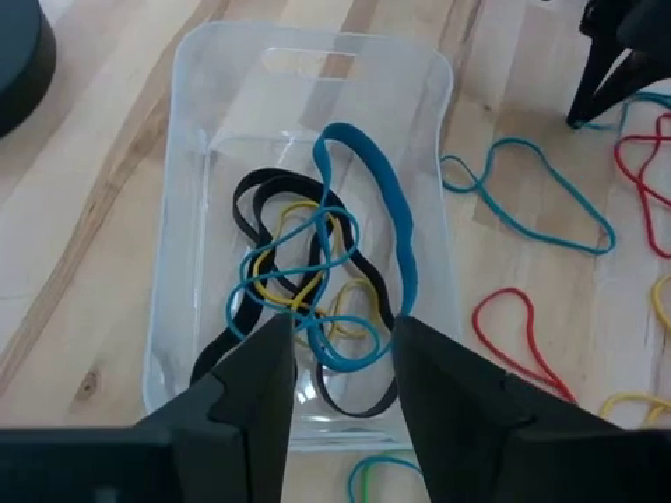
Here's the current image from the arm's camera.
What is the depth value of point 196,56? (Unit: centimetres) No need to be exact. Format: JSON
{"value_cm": 22}
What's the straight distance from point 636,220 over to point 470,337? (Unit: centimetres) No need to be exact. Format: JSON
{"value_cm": 16}
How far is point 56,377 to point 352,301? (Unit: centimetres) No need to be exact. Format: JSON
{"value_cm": 16}
